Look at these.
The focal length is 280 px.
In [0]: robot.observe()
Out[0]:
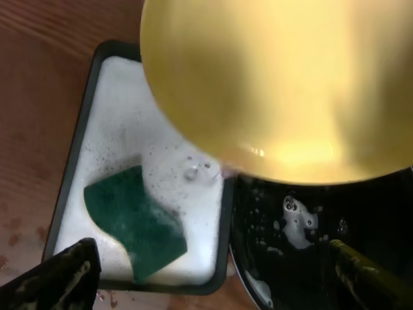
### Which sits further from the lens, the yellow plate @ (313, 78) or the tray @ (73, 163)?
The tray

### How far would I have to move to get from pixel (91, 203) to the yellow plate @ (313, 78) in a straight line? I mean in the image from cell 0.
24.4 cm

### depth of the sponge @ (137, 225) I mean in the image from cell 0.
30.3 cm

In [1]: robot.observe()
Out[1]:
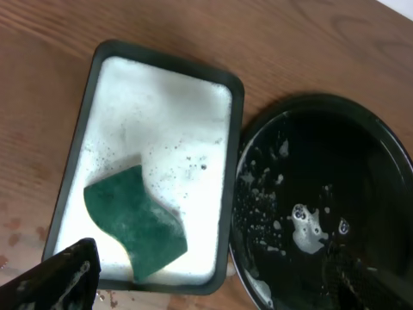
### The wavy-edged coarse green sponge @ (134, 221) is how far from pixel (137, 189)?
3.6 cm

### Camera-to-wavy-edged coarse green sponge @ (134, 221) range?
30.2 cm

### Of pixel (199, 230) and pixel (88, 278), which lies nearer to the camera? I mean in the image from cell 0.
Pixel (88, 278)

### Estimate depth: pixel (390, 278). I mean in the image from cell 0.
6.6 cm

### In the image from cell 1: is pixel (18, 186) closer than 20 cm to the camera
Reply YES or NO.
NO

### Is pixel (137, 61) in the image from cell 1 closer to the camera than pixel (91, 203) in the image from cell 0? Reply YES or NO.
NO

